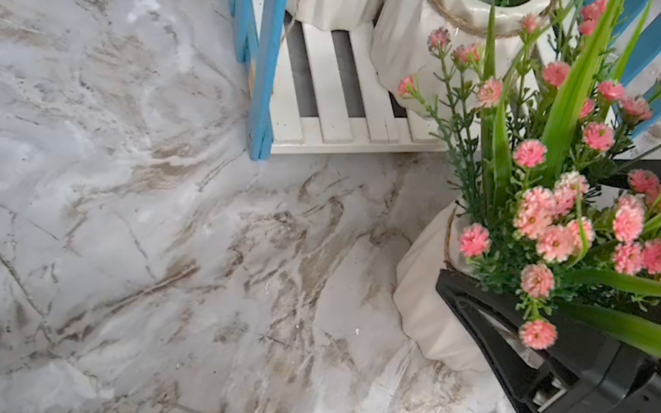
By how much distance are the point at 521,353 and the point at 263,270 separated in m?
0.15

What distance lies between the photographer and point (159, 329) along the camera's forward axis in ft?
0.83

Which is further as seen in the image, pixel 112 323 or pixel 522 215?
pixel 112 323

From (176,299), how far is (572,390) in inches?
7.82

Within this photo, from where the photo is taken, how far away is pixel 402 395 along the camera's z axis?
26.6cm

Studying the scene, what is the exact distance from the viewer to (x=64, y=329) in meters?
0.24

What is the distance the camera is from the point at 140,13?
34.1 cm

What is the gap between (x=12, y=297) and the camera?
0.803 feet

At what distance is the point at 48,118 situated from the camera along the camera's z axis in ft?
0.96

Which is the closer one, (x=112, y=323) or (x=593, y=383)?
(x=593, y=383)

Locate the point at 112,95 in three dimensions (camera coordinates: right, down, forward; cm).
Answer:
(-12.9, -5.8, 31.0)

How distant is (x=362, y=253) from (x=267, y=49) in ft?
0.39

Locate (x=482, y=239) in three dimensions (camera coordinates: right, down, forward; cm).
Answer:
(5.9, 1.3, 18.6)

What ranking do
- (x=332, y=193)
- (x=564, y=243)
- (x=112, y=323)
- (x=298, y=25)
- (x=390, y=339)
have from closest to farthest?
1. (x=564, y=243)
2. (x=112, y=323)
3. (x=390, y=339)
4. (x=332, y=193)
5. (x=298, y=25)

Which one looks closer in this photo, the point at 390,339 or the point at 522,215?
the point at 522,215

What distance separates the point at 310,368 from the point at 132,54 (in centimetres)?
21.1

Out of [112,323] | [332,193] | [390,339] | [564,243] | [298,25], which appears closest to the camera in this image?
[564,243]

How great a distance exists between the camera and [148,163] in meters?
0.29

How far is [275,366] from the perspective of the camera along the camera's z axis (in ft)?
0.85

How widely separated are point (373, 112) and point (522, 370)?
18.1 cm

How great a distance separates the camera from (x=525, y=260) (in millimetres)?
182

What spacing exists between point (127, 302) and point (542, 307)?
8.05 inches

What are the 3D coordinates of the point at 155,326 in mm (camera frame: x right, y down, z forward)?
(-93, 61, 254)
